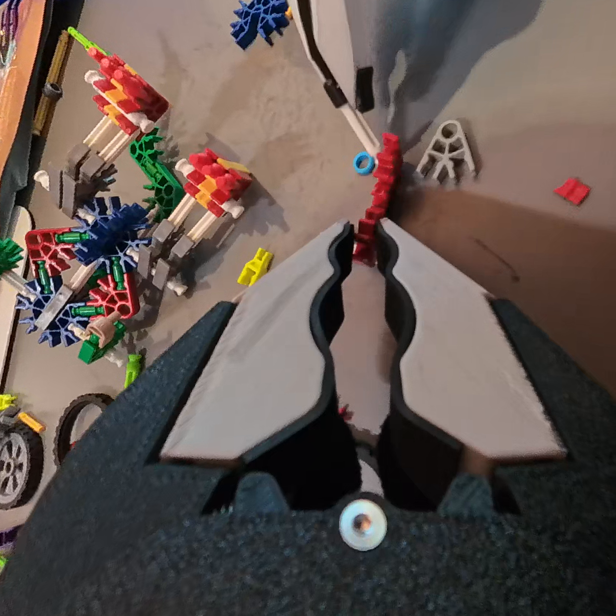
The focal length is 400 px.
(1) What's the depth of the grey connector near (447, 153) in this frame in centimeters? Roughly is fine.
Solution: 14 cm
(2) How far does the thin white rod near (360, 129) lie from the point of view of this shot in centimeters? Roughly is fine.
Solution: 15 cm
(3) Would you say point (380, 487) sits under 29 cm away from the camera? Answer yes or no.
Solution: Yes
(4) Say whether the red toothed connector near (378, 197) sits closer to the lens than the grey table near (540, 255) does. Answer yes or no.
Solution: No
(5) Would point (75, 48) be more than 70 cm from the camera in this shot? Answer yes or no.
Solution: No
